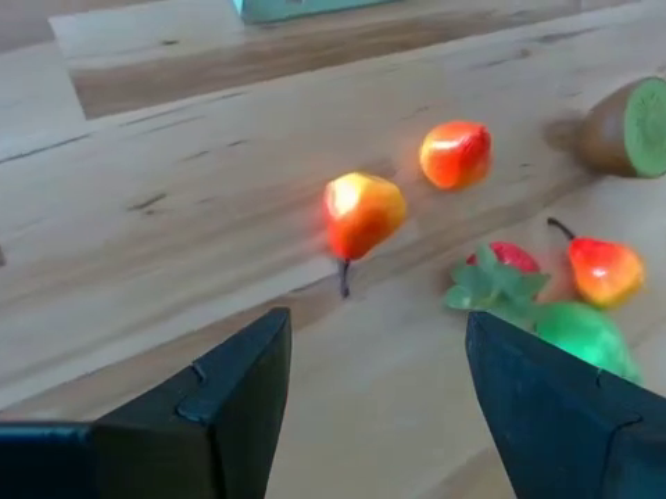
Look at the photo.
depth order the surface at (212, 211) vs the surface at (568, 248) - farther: surface at (568, 248)
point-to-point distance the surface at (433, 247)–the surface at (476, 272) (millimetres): 24
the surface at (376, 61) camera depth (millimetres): 212
